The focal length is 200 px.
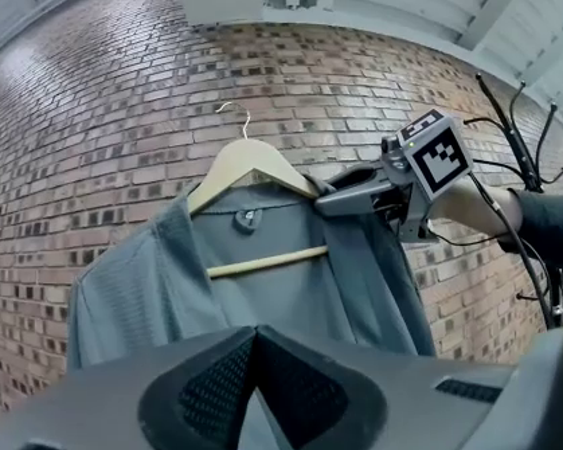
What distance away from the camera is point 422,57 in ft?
3.504

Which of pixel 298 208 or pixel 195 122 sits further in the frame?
pixel 195 122

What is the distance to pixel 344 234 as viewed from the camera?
0.884 ft

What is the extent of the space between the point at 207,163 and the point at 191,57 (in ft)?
2.197

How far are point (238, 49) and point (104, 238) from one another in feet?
3.445

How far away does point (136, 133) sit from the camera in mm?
638

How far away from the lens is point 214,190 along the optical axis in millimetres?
227

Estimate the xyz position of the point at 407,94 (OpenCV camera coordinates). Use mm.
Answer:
(668, -664, 870)

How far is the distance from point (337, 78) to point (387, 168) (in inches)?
33.47

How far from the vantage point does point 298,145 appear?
691 mm

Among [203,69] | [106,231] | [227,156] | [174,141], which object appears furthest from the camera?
[203,69]

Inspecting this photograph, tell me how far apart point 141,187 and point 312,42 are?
113.7cm

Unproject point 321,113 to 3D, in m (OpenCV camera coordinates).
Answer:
(0.165, -0.439, 0.744)

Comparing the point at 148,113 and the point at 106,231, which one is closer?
the point at 106,231

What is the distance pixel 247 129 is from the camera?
68.5cm

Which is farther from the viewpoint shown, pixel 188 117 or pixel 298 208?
pixel 188 117

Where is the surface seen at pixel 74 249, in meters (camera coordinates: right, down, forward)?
(-0.720, 0.093, 0.512)

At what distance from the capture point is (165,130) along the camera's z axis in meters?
0.651

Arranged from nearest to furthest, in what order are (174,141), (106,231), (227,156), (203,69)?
(227,156) < (106,231) < (174,141) < (203,69)

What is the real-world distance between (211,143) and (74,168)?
60.6cm

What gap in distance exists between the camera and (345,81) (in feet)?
2.700

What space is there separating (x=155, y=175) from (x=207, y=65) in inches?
23.99

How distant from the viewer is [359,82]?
0.834m
